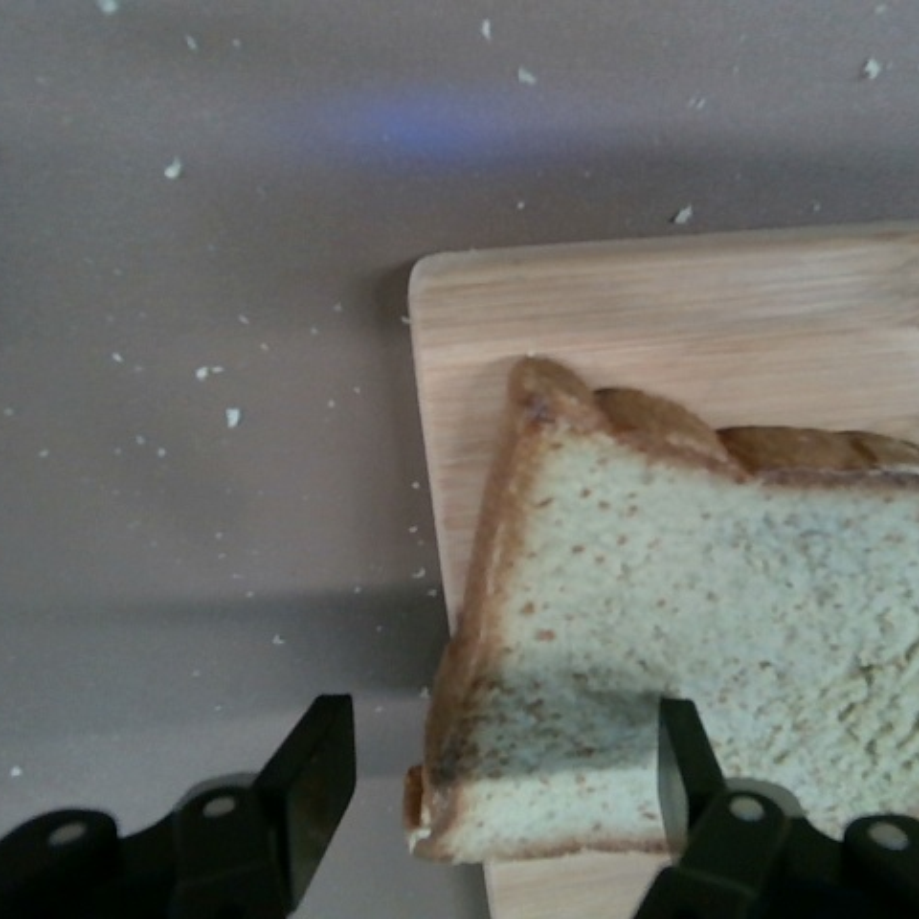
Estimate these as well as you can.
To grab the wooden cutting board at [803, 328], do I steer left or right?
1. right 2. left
1. right
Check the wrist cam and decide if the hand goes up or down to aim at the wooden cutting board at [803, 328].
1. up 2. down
1. up
